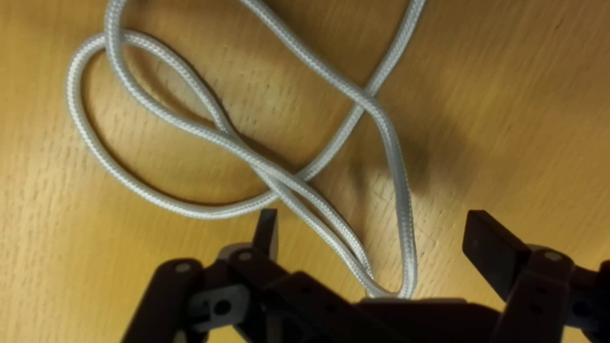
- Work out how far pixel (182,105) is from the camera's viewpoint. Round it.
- 0.17 metres
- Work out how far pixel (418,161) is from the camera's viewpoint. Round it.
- 0.18 metres
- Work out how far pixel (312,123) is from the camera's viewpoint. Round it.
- 0.18 metres
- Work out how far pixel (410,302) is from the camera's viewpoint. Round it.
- 0.10 metres
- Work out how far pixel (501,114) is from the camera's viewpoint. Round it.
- 0.18 metres
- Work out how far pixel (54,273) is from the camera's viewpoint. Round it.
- 0.20 metres
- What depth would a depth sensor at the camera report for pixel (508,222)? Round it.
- 0.20 metres
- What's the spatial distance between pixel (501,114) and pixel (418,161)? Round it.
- 0.05 metres
